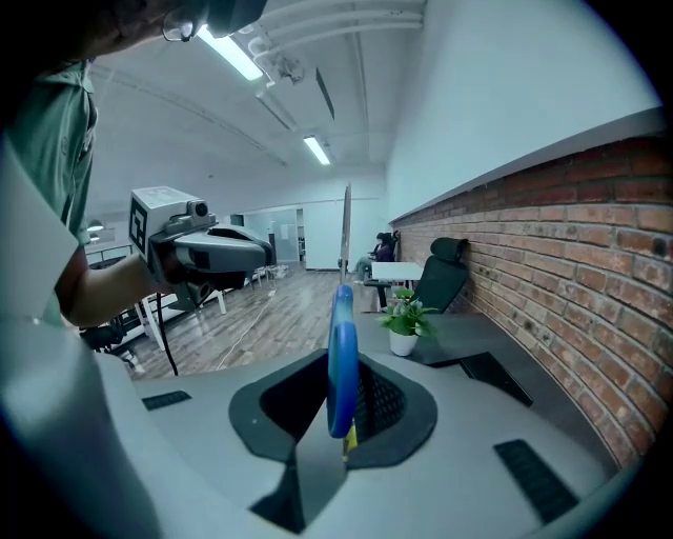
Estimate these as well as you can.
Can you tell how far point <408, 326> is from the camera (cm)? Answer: 45.3
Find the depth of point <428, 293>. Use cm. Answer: 102.7
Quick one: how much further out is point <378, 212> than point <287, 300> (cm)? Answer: 119.1
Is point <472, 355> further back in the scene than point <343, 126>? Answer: Nope.
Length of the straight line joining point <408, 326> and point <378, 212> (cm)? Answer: 400.0
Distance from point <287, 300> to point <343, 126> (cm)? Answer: 325.0
